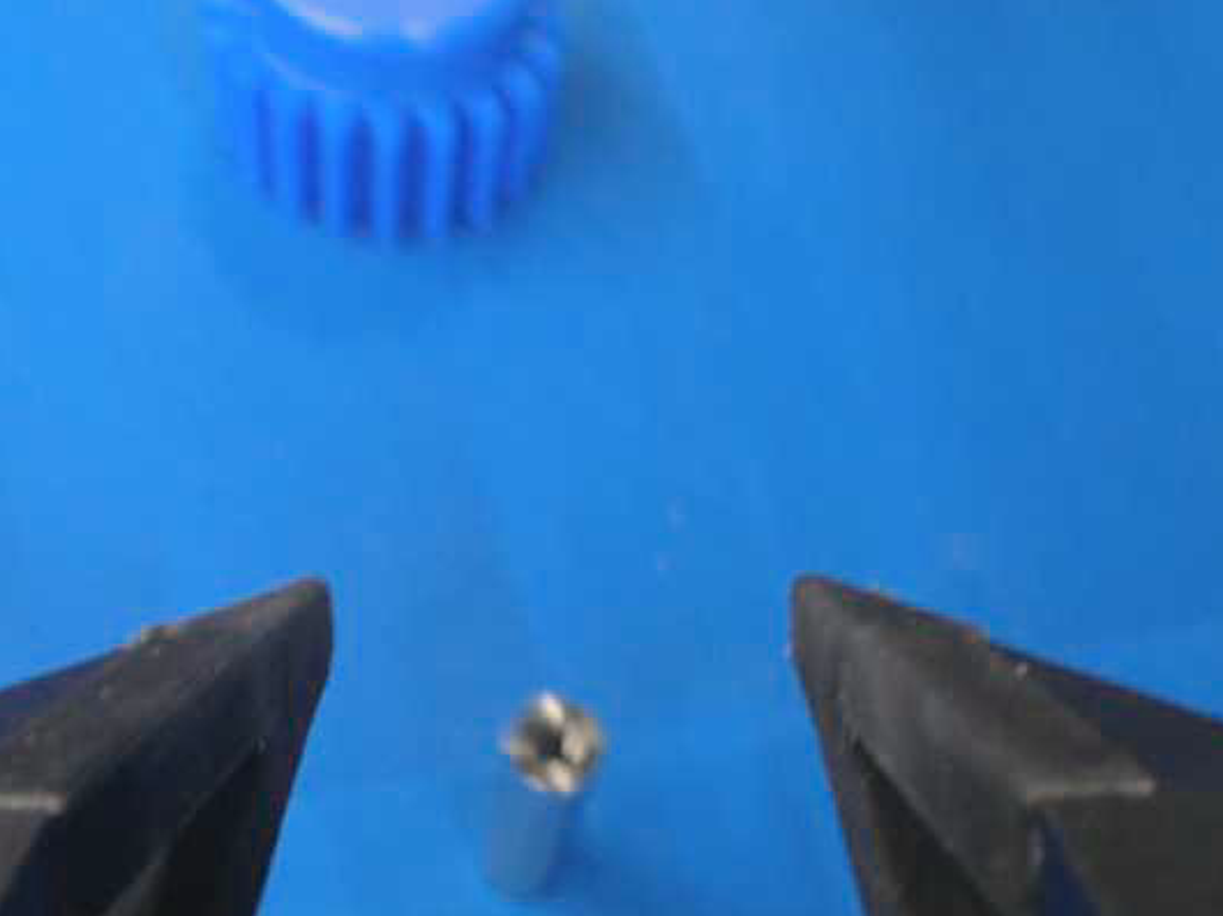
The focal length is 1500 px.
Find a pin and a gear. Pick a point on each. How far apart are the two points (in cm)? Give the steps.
Pin: pixel (534, 792), depth: about 18.1 cm
Gear: pixel (402, 107), depth: about 25.4 cm
Offset in the image plane: about 10.7 cm
Depth offset = 25.4 - 18.1 = 7.3 cm
Distance = sqrt(offset in the image plane^2 + depth offset^2) = sqrt(10.7^2 + 7.3^2) = 13.0 cm
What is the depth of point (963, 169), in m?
0.30
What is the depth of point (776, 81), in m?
0.31
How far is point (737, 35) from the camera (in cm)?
31.6
